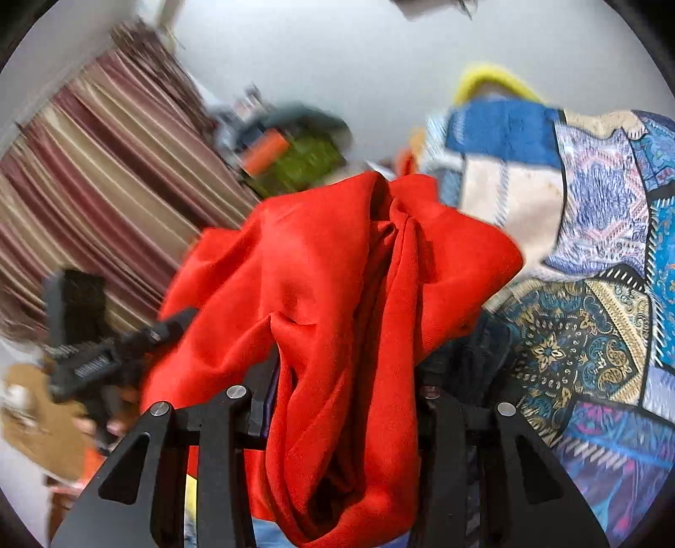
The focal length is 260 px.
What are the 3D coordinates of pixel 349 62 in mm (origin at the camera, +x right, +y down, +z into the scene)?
(97, -1086, 966)

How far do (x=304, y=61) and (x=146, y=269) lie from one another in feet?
4.889

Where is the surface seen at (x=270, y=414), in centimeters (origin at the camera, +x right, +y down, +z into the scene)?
(-1.9, 4.3, 7.4)

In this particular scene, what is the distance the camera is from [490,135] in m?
0.313

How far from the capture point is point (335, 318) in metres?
0.086

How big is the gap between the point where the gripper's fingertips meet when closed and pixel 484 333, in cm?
15.2

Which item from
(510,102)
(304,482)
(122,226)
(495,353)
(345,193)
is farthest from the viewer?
(122,226)

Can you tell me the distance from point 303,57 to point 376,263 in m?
1.516

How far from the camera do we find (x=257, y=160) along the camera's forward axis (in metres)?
1.226

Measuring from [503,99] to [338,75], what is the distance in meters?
1.097

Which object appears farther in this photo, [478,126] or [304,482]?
[478,126]

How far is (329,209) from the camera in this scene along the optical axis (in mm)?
116

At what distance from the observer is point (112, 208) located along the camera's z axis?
110.0cm

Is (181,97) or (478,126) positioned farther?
(181,97)

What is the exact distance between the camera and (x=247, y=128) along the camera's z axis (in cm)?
120.1

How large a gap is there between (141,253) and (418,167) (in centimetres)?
151.6

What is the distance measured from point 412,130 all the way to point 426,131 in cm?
100.2

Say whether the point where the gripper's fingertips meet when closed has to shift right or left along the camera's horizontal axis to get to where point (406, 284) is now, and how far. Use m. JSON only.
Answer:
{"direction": "right", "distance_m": 0.027}

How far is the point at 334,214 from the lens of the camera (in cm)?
11.4

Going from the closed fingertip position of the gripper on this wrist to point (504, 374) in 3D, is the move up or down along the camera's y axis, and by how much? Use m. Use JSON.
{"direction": "down", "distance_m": 0.048}

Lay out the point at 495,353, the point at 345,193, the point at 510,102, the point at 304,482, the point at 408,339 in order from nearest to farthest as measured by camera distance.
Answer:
1. the point at 304,482
2. the point at 408,339
3. the point at 345,193
4. the point at 495,353
5. the point at 510,102

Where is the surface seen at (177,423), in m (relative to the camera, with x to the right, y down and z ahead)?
(-0.049, 0.047, 0.065)

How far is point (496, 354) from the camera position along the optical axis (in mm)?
187

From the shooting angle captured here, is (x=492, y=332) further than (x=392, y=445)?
Yes

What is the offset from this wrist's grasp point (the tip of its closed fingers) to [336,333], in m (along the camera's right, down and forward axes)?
(0.001, -0.019, -0.046)

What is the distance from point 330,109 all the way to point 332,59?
0.341 metres

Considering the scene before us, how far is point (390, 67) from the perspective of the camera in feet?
2.968
